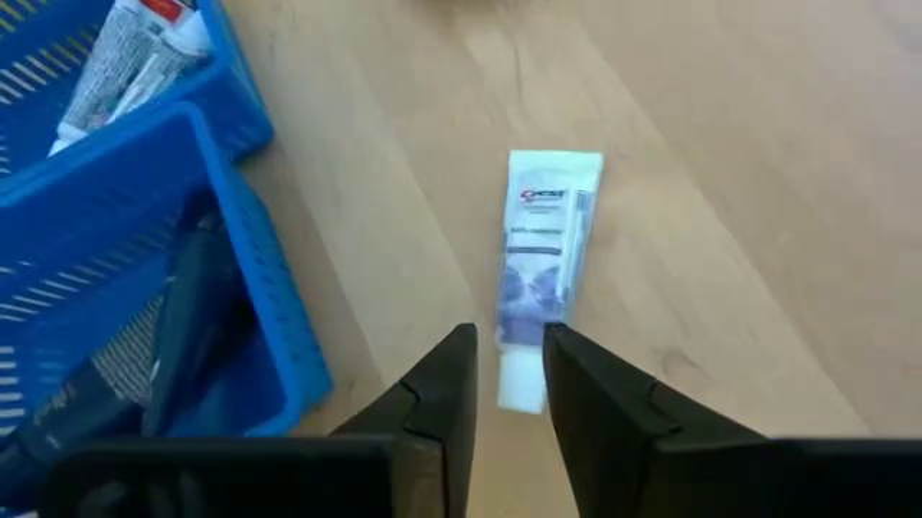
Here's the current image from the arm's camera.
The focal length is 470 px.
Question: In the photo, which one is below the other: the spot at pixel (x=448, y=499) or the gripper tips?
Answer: the spot at pixel (x=448, y=499)

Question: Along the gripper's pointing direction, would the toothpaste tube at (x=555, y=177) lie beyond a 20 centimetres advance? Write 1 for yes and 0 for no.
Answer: 0

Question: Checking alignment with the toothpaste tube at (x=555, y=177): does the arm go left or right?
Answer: right

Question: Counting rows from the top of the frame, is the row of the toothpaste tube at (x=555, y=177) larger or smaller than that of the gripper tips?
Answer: smaller

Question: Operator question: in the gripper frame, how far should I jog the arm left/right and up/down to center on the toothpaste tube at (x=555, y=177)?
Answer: right: 2.5 centimetres, up: 2.3 centimetres

